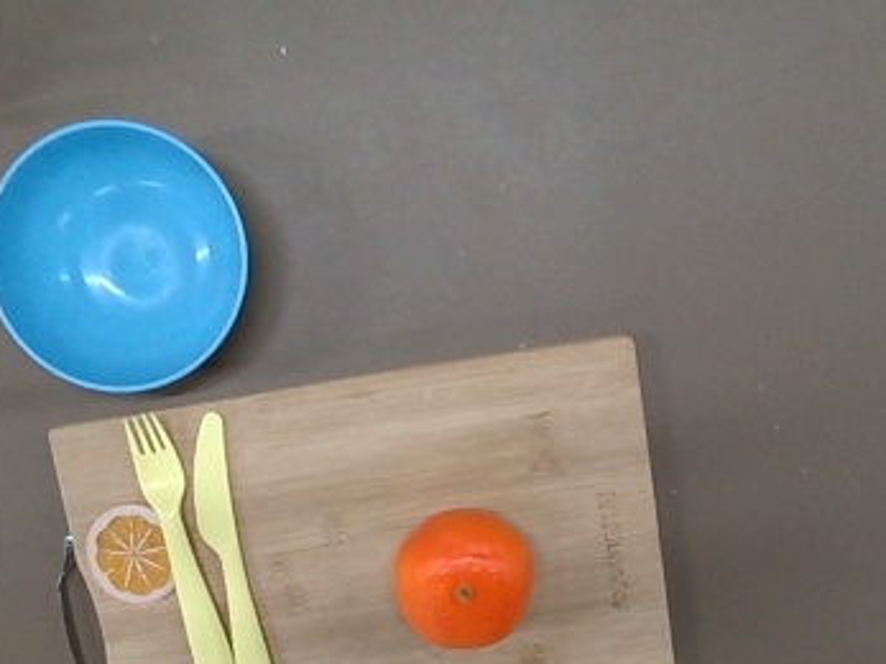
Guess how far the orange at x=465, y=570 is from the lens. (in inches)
19.8
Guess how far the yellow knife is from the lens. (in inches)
21.8
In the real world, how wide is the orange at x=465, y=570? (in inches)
2.8
